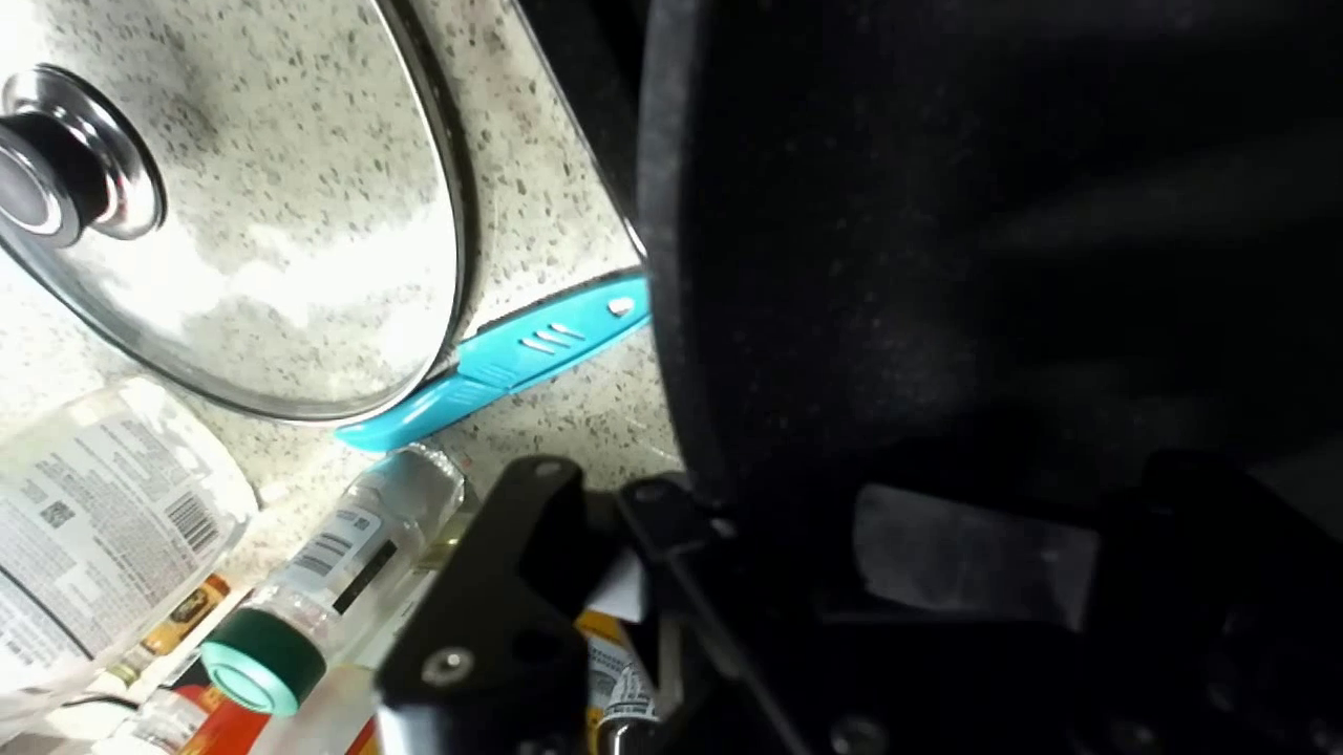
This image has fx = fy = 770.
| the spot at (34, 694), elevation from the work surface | 12.4 cm. |
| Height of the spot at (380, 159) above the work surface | 0.0 cm. |
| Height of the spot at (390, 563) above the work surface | 5.3 cm. |
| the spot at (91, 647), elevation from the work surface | 10.0 cm. |
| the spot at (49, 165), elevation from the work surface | 5.6 cm. |
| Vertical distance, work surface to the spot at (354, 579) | 6.9 cm. |
